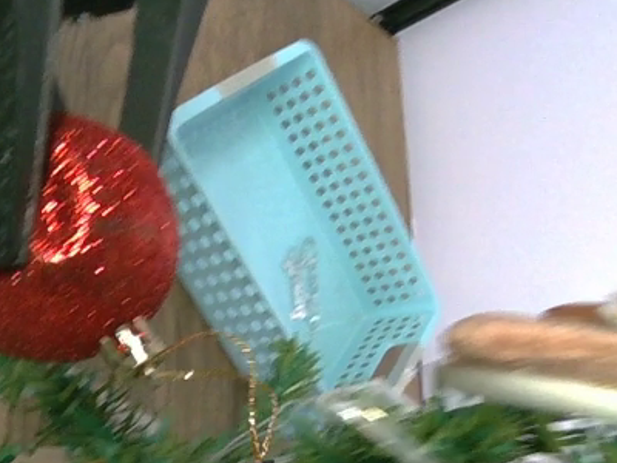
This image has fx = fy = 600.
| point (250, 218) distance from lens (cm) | 55.4 |
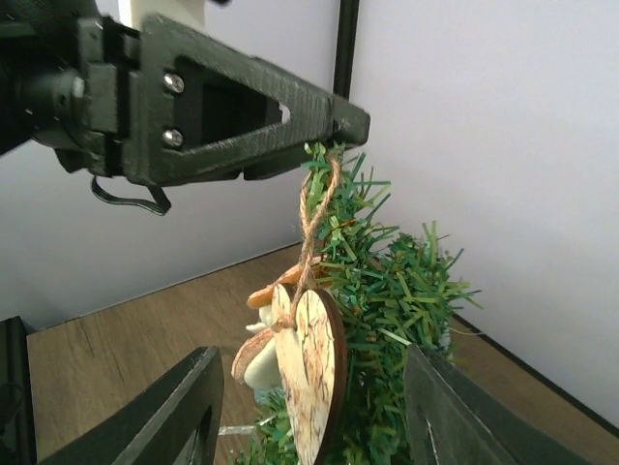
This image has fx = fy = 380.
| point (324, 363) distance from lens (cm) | 13.0 |
